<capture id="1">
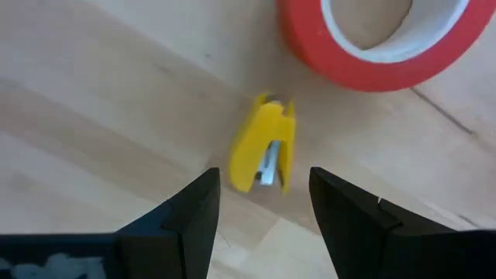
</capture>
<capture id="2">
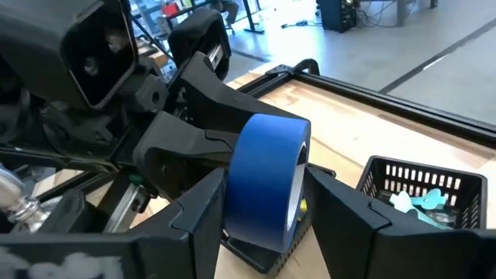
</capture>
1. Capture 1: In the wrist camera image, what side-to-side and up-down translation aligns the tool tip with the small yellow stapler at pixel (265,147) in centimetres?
Move 0.3 cm to the left and 1.7 cm up to align with the small yellow stapler at pixel (265,147).
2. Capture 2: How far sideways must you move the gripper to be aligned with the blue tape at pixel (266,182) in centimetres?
It's 0.3 cm to the left.
